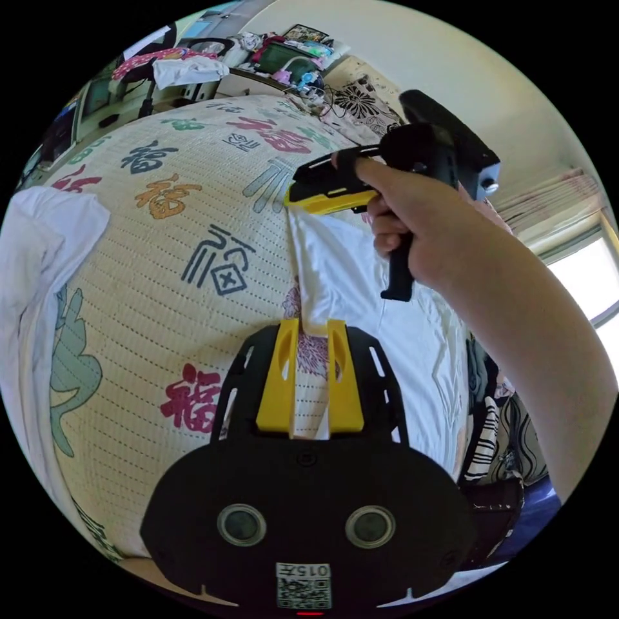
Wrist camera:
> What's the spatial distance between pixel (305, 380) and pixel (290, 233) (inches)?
approx. 7in
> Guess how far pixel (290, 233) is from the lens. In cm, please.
approx. 20cm
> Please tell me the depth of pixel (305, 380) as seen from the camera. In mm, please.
approx. 163mm
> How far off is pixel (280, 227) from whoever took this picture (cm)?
approx. 20cm
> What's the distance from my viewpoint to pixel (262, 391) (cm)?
approx. 7cm
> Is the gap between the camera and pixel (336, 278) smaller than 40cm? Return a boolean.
true
